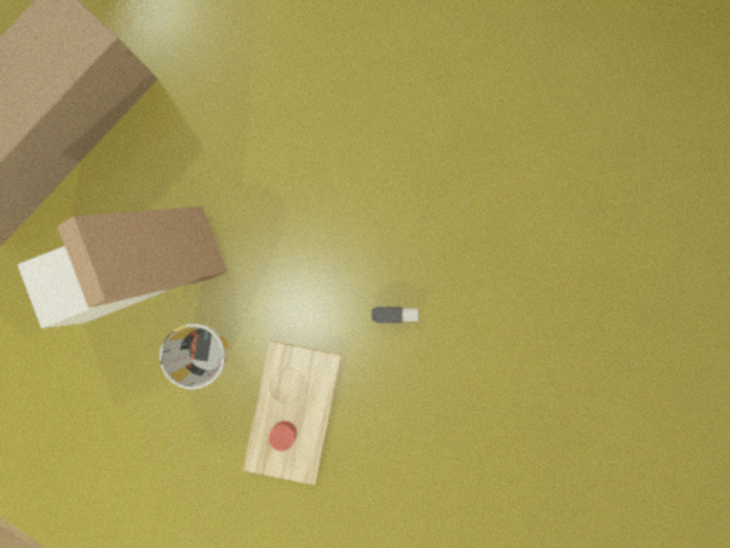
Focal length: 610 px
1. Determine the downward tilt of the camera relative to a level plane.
88 degrees
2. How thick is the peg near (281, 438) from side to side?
0.024 m
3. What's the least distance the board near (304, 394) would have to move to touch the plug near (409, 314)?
0.045 m
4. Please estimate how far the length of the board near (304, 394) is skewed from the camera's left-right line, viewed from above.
78 degrees
